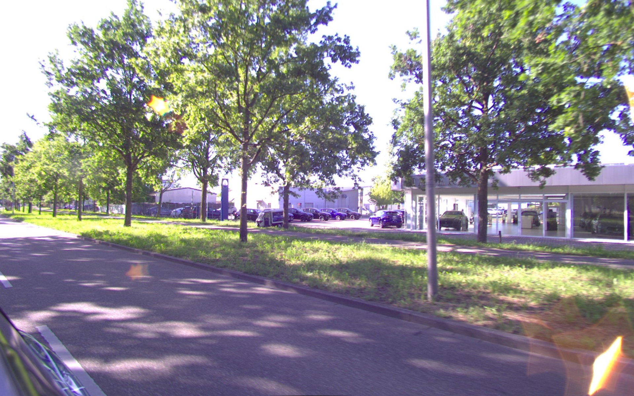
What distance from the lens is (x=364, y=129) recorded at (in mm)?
12302

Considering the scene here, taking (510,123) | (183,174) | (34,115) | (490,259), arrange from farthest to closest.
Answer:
1. (183,174)
2. (34,115)
3. (510,123)
4. (490,259)

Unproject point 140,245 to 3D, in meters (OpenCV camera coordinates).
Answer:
(-6.17, 1.68, 11.83)

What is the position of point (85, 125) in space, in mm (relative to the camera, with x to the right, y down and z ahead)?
(-12823, -3923, 18591)

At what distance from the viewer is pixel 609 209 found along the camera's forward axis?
36805 millimetres

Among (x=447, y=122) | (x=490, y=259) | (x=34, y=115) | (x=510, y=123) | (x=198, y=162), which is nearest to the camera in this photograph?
(x=490, y=259)

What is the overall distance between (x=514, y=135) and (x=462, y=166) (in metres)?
4.35

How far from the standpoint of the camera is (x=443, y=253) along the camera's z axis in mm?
9447

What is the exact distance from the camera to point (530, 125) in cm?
1197

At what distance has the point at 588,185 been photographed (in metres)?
21.1

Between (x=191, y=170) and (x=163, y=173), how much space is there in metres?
8.37

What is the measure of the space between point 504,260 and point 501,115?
5245 millimetres

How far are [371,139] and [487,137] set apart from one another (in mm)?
3898

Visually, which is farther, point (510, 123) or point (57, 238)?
point (57, 238)

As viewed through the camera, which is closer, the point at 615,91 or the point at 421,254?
the point at 615,91

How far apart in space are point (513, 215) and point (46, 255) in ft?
85.8

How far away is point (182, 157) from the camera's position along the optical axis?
28508 mm

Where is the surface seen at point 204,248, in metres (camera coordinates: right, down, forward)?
(-3.62, 1.70, 11.15)

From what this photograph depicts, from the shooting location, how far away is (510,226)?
23457 millimetres

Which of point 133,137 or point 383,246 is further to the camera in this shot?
point 133,137

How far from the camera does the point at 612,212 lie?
36674 millimetres

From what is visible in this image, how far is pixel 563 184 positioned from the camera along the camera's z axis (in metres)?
21.0

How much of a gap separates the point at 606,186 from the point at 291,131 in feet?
70.2
